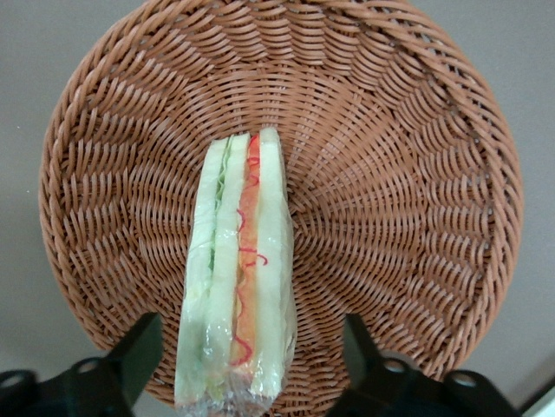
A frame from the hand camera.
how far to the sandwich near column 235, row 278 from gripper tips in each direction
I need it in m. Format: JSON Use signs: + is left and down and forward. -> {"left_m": 0.010, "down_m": -0.019, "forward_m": 0.006}
